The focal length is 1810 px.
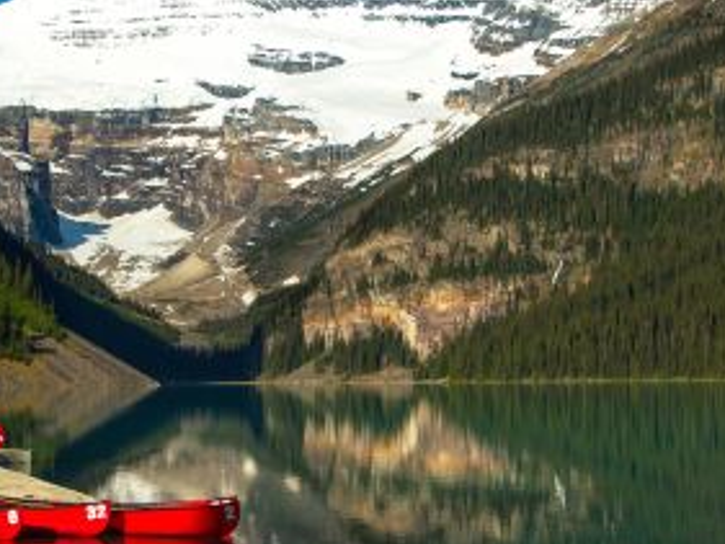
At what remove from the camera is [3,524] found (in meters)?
64.2

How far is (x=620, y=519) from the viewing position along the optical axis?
71.3 meters

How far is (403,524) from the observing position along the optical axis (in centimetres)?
7275

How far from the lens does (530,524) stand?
2788 inches
